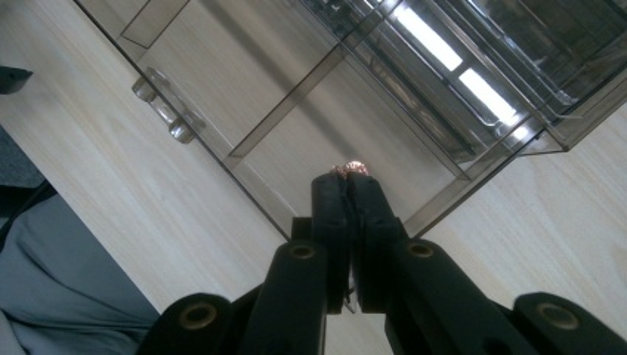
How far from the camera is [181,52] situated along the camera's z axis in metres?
0.217

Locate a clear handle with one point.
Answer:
(166,111)

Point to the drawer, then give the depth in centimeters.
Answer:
[222, 59], 21.5 centimeters

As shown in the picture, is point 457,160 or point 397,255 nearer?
point 397,255

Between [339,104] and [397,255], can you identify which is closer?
[397,255]

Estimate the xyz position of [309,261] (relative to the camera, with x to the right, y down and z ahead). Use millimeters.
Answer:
(-1, 18, 68)

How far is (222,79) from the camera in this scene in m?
0.215

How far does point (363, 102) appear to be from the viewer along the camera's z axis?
0.207 m

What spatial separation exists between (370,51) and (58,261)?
316 mm

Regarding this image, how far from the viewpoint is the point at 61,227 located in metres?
0.288

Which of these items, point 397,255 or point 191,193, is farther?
point 191,193

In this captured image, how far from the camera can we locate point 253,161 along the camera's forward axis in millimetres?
215

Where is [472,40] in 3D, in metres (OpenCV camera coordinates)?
(0.099, -0.085, 0.198)

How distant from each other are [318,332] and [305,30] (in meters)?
0.199

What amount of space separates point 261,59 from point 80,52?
0.130 m

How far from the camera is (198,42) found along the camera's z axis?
0.707 feet

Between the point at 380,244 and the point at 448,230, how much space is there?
5.73 inches

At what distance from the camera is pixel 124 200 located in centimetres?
22.5

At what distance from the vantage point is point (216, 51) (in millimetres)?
215
